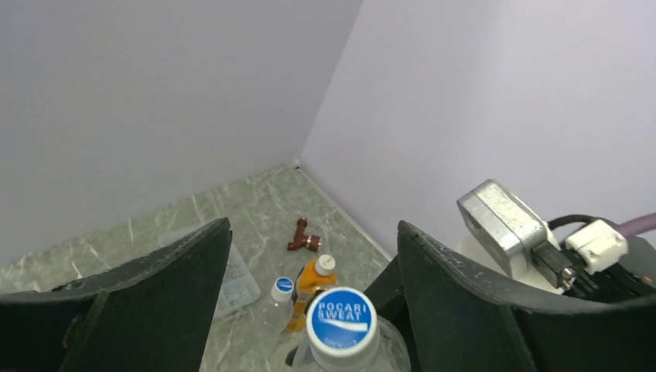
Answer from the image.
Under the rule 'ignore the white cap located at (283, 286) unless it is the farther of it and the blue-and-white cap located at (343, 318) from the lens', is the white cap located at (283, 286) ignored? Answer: no
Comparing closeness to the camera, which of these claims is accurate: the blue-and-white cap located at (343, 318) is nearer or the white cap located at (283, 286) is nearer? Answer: the blue-and-white cap is nearer
